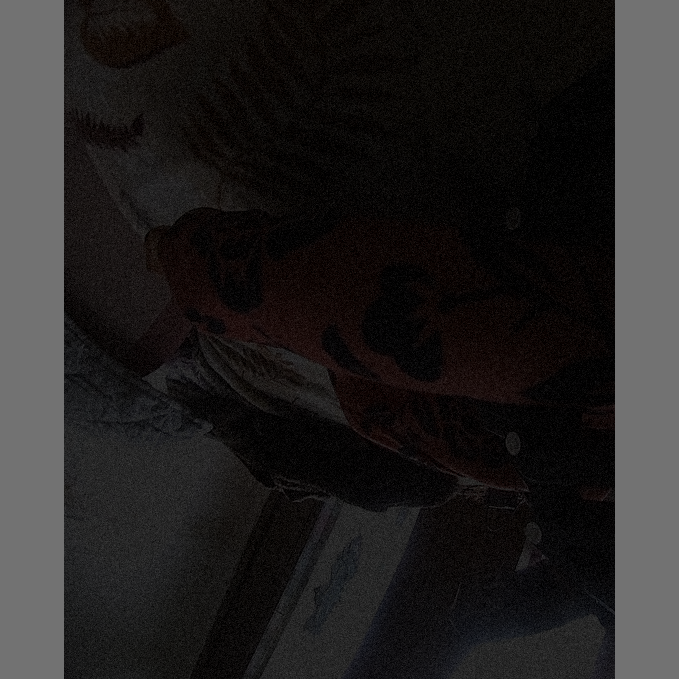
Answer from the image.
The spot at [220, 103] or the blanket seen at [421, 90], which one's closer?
blanket seen at [421, 90]
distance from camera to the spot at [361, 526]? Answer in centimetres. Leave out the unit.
103
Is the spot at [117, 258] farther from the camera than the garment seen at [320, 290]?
Yes
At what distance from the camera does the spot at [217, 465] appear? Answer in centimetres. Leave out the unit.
103
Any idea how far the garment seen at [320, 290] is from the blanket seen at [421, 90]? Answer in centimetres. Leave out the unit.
10
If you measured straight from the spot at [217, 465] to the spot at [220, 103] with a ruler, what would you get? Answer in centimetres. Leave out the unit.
115
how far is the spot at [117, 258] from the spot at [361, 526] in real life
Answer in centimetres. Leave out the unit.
115
